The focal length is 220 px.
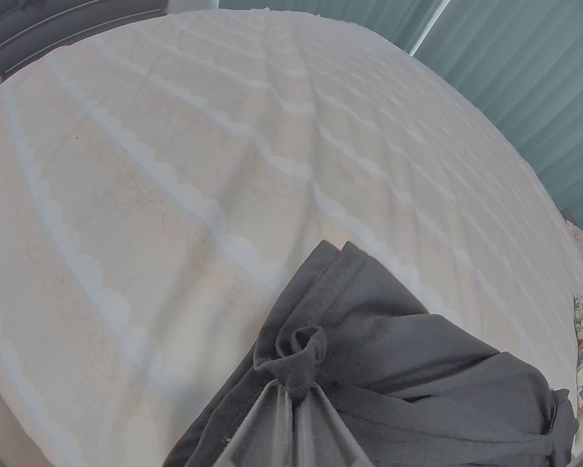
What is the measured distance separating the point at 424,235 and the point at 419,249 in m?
0.021

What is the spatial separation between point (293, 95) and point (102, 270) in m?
0.250

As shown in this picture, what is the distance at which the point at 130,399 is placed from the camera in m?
0.074

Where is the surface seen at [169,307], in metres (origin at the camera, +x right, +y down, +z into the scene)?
(-0.065, 0.037, 0.104)

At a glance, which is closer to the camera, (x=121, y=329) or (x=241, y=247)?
(x=121, y=329)

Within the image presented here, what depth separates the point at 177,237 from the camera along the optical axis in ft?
0.407

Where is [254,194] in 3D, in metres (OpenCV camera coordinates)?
(-0.026, -0.028, 0.156)

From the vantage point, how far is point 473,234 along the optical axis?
0.737 ft

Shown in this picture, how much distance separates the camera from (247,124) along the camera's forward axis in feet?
0.628

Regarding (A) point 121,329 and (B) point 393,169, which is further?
(B) point 393,169

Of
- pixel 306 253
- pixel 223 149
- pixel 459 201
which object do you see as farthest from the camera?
pixel 459 201

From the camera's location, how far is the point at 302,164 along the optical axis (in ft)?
0.598

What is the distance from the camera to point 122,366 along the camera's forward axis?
0.081 metres

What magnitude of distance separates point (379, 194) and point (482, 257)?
0.510 ft

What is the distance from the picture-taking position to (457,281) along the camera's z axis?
17.7cm

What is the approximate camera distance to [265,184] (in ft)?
0.536

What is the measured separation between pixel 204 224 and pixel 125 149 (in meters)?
0.097

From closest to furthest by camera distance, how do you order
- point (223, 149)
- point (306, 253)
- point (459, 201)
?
1. point (306, 253)
2. point (223, 149)
3. point (459, 201)

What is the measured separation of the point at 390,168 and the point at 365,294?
0.520ft

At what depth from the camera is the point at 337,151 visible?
0.209m

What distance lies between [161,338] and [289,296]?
0.233 feet

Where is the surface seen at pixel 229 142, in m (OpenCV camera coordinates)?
(-0.050, -0.075, 0.175)

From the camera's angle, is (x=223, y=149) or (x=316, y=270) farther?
(x=223, y=149)
